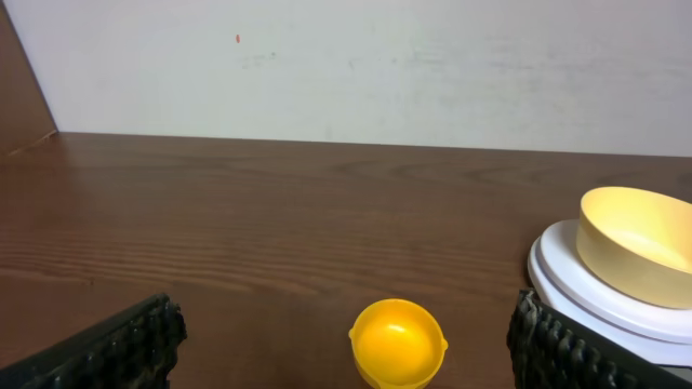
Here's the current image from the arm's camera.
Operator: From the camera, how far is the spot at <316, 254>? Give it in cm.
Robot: 36.0 centimeters
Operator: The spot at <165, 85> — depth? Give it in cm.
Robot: 57.4 centimeters
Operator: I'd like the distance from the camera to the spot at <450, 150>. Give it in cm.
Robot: 58.4 centimeters
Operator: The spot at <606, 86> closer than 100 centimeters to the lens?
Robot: yes
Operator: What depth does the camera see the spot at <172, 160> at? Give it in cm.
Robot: 53.0 centimeters
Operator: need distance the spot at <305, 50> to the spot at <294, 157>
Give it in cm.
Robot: 16.5 centimeters
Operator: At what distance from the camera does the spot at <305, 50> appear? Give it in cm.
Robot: 53.9 centimeters
